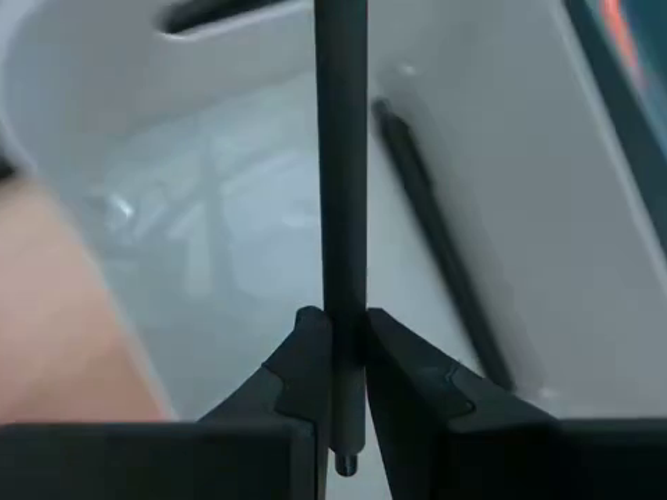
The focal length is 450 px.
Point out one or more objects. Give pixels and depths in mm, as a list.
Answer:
- dark pen (341, 165): 88 mm

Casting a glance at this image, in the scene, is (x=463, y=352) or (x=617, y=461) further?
(x=463, y=352)

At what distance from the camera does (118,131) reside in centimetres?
14.4

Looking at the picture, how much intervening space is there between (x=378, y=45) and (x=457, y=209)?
6.6 centimetres

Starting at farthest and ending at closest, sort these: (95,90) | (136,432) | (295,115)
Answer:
1. (295,115)
2. (95,90)
3. (136,432)

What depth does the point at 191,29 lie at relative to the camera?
0.384 feet

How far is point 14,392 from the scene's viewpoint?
5.31 inches

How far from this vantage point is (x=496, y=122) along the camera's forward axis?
14.1 centimetres

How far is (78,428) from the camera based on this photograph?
1.37 inches

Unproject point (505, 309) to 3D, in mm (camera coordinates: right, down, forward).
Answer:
(69, 24, 185)

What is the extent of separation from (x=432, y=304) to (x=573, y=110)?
9.3 centimetres

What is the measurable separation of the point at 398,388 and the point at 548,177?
0.299 feet

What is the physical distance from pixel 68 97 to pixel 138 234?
51mm

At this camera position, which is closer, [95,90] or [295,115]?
[95,90]

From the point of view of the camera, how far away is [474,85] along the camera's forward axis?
0.139 metres

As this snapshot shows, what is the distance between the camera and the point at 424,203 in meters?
0.183

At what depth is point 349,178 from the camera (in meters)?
0.089

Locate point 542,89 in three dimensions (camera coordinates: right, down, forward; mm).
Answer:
(56, -43, 124)
